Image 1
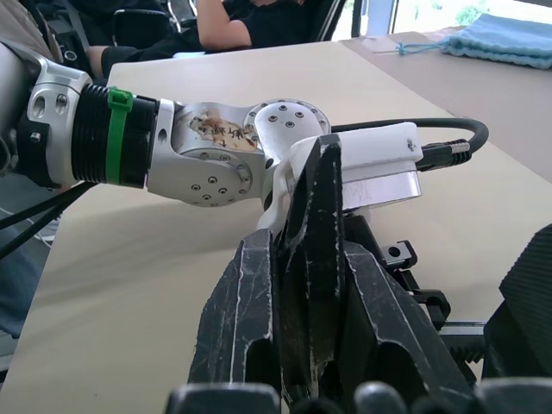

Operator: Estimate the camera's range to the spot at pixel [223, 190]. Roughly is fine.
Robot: roughly 21 cm
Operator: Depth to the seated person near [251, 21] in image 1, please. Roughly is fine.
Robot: roughly 99 cm
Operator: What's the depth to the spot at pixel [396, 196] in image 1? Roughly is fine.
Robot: roughly 11 cm
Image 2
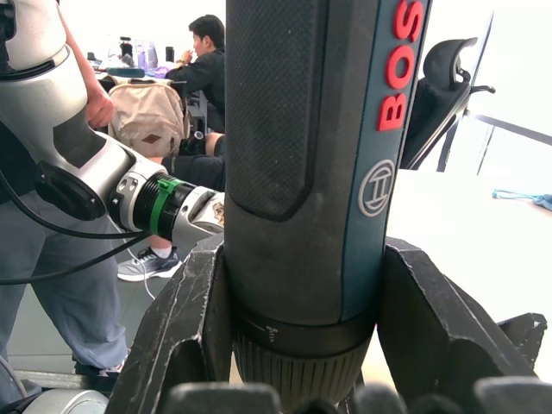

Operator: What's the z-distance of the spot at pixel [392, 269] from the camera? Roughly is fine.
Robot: roughly 8 cm
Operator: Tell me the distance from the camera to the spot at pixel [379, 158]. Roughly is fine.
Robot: roughly 6 cm
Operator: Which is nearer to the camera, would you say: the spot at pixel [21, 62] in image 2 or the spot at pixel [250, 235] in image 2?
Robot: the spot at pixel [250, 235] in image 2
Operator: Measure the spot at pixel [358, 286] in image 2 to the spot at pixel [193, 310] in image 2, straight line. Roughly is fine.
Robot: roughly 3 cm
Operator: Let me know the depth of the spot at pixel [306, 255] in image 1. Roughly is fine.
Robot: roughly 7 cm
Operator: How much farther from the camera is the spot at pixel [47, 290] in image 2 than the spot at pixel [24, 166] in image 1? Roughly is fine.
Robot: 58 cm
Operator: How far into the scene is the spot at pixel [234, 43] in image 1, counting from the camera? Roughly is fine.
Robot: roughly 98 cm
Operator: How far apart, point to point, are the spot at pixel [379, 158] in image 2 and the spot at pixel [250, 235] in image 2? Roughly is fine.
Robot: roughly 3 cm
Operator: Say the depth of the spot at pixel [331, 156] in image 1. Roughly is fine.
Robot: roughly 7 cm
